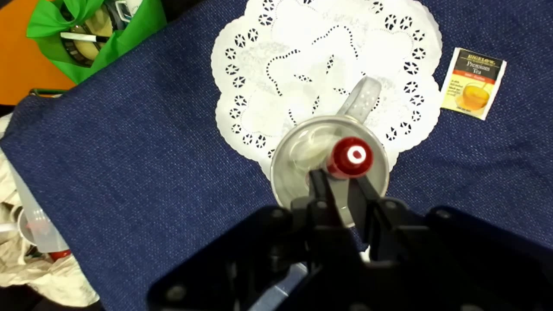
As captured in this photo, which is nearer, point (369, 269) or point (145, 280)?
point (369, 269)

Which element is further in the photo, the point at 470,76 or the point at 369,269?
the point at 470,76

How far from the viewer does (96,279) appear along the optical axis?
0.40 meters

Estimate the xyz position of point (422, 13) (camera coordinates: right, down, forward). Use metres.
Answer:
(0.145, -0.145, 0.320)

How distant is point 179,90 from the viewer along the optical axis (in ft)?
1.18

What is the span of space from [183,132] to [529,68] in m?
0.38

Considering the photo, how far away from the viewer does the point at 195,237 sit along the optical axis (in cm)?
38.2

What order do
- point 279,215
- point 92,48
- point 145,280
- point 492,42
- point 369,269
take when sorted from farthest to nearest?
point 92,48, point 145,280, point 492,42, point 279,215, point 369,269

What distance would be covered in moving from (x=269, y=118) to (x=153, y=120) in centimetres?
13.5

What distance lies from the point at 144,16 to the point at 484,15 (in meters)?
0.80

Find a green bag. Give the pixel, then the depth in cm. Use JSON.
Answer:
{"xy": [96, 32], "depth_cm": 91.8}

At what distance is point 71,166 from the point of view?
0.38 m

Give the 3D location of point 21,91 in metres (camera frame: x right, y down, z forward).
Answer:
(-0.913, -0.230, 1.127)

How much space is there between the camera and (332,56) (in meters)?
0.34

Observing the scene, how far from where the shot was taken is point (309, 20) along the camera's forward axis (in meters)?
0.34

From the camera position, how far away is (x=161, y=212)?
0.38m

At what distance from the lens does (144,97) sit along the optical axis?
0.36m

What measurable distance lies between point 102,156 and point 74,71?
617mm
